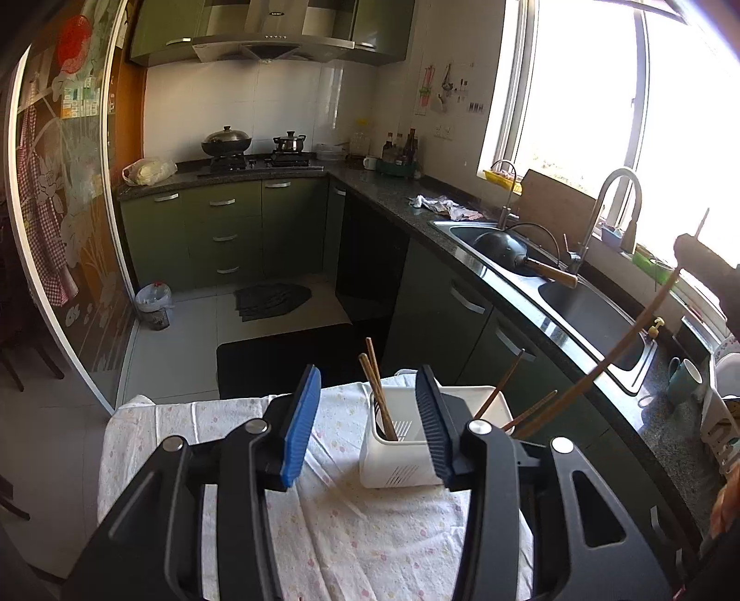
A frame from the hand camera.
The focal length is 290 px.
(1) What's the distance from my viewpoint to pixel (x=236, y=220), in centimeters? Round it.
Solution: 145 cm
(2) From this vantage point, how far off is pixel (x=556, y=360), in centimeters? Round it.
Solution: 47 cm
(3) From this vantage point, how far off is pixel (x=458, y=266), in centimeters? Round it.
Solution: 71 cm
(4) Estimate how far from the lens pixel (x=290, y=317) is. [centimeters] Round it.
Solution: 164 cm
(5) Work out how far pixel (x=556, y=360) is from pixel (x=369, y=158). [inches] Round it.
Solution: 63 in
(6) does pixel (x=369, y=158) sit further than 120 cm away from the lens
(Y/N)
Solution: Y
